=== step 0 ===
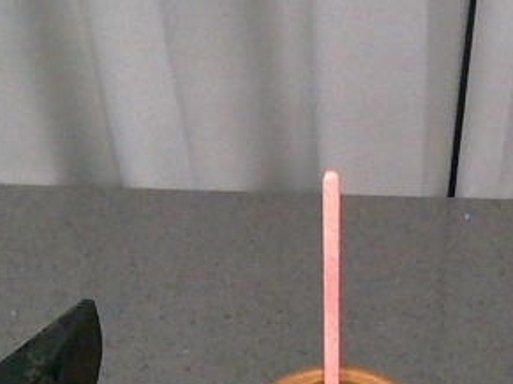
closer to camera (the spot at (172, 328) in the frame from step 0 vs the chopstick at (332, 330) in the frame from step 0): chopstick at (332, 330) in the frame from step 0
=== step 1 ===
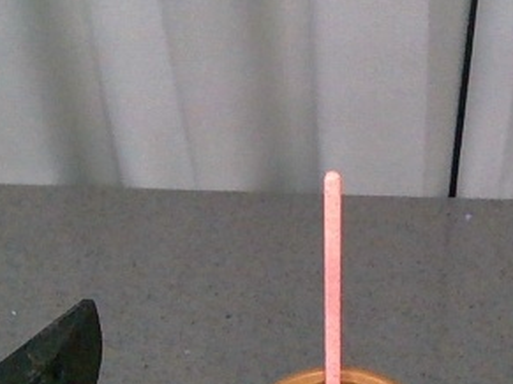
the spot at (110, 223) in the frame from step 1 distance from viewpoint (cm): 64.3
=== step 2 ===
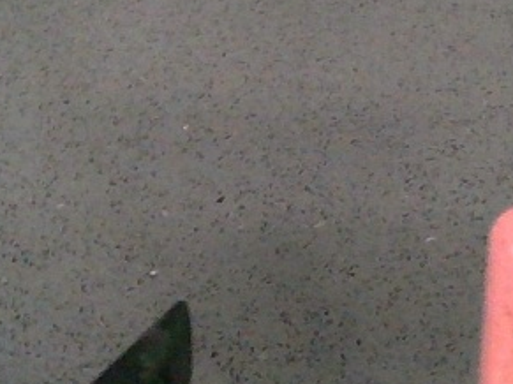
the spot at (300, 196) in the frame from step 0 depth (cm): 66.0
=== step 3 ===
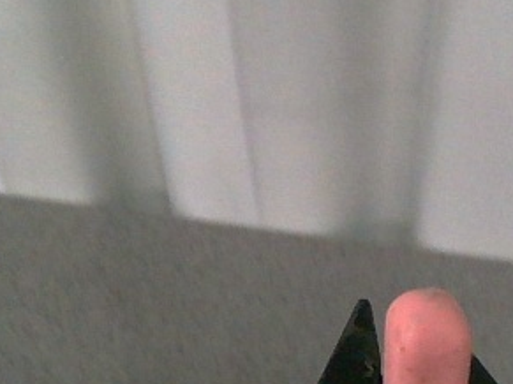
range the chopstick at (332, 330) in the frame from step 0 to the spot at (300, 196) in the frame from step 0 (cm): 37.7
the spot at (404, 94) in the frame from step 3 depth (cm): 46.9
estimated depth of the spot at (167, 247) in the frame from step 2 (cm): 30.0
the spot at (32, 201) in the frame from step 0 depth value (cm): 67.9
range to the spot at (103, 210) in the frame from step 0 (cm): 66.0
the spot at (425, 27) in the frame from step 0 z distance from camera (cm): 55.6
